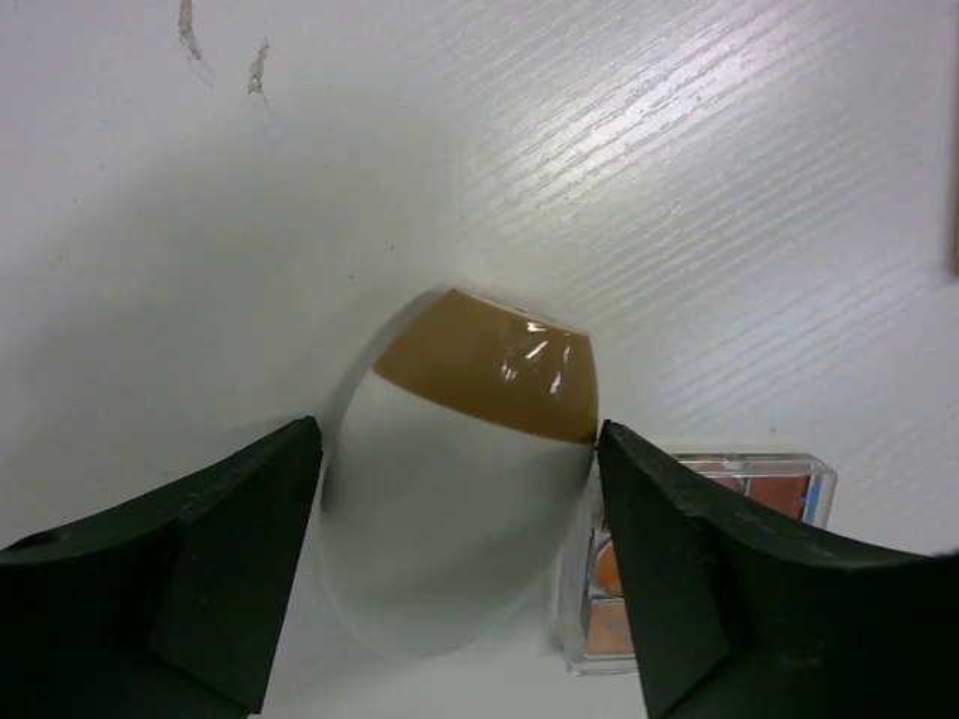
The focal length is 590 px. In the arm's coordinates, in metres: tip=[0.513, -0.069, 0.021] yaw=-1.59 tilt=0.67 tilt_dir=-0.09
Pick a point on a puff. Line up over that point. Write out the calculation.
Puff: pixel (450, 538)
Where the gripper would land: (458, 433)
Offset right in the picture ≈ -0.003 m
Offset up in the picture ≈ -0.024 m
Picture right, in the arm's axes = (cos(yaw), sin(yaw)) = (cos(-1.59), sin(-1.59)) = (-0.019, -1.000)
Picture up, in the arm's axes = (-sin(yaw), cos(yaw)) = (1.000, -0.019)
Move = offset right * picture right + offset up * picture up = -0.003 * (-0.019, -1.000) + (-0.024) * (1.000, -0.019) = (-0.024, 0.003) m
New position = tip + move = (0.513, -0.069) + (-0.024, 0.003) = (0.489, -0.066) m
Length of the move = sqrt((-0.024)^2 + 0.003^2) = 0.024 m
Lined up already (within 0.02 m)? 0.024 >= 0.02, so no
